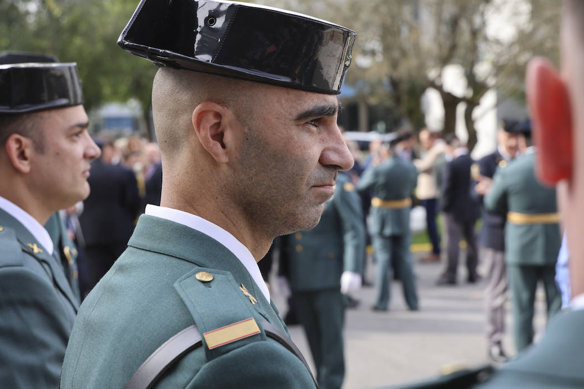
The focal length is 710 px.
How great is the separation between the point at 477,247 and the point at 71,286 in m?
7.97

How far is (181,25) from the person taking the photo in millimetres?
1501

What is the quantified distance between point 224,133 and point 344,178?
4.64 metres

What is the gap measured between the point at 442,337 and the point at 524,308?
131cm

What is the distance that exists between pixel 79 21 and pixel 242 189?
21791 mm

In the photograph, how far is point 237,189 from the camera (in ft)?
4.99

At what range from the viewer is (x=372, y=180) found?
342 inches

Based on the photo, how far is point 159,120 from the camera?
159 cm

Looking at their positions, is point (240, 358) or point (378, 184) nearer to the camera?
point (240, 358)

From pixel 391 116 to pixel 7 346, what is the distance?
3654cm

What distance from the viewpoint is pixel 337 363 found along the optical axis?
17.8 ft

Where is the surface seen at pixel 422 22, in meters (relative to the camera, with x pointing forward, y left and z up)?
(20.36, -3.76, 4.96)

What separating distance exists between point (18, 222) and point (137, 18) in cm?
129

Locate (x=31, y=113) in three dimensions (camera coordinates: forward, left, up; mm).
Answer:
(2706, 981, 306)

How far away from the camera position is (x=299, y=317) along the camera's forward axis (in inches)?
226

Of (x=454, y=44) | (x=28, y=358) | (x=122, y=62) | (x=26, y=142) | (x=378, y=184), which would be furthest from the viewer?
(x=122, y=62)

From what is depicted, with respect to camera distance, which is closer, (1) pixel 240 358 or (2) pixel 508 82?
(1) pixel 240 358

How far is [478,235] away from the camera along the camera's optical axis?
12.1 meters

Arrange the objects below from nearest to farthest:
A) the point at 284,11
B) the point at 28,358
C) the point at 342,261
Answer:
the point at 284,11 → the point at 28,358 → the point at 342,261

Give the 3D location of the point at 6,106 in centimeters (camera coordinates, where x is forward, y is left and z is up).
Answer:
(267, 106, 33)

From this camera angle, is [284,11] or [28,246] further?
[28,246]

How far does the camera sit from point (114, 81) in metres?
24.8

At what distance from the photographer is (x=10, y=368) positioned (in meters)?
2.05
